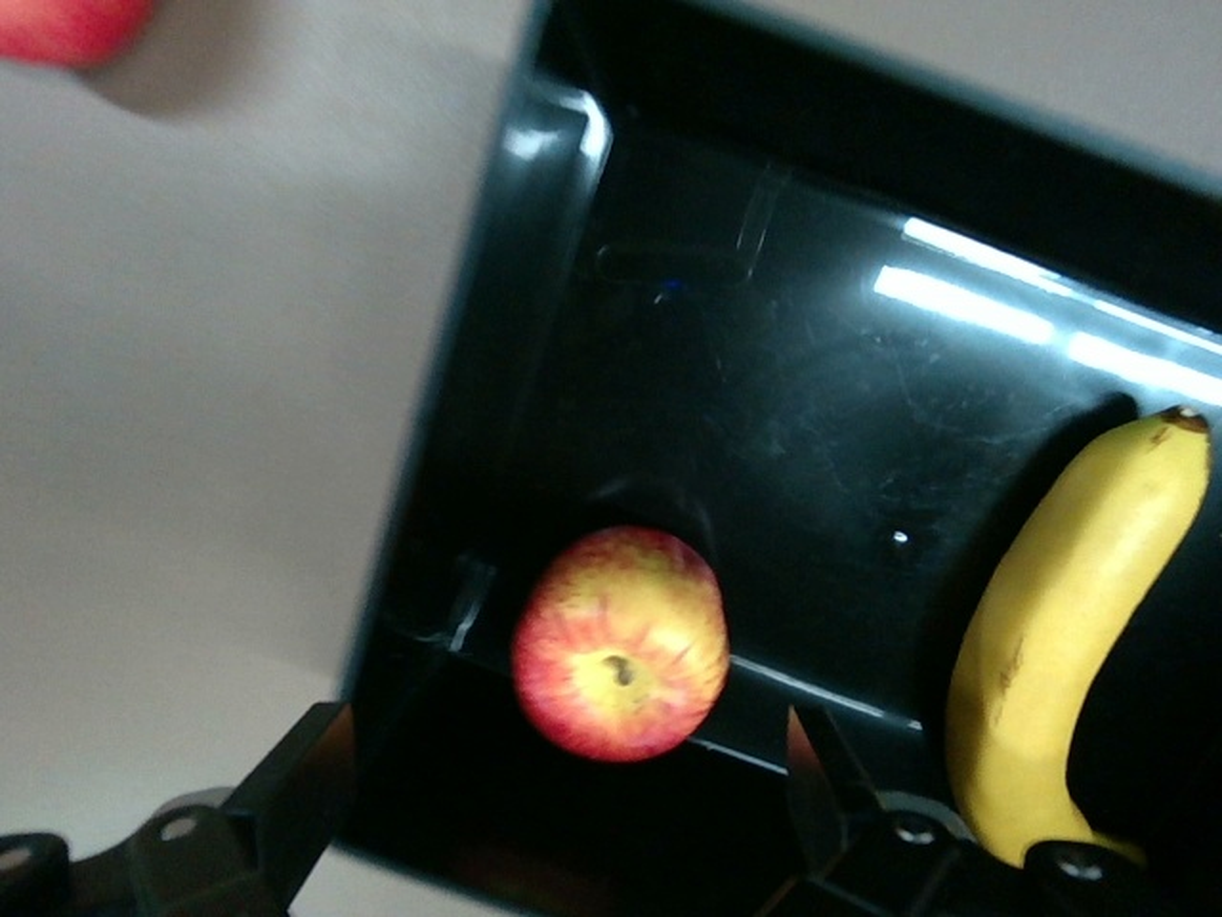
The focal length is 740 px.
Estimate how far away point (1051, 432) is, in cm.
26.1
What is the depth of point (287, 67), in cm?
25.3
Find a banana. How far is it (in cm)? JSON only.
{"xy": [1058, 648], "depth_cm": 23.9}
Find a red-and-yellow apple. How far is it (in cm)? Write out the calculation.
Position in the image: (621, 644)
Edges: (620, 526), (620, 761)
Apparent size = 761 - 526 = 235 px
Physical size ≈ 7.6 cm
Distance from the camera = focal length × physical size / apparent size = 740 × 7.6 / 235 = 23.9 cm
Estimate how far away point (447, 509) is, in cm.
22.6
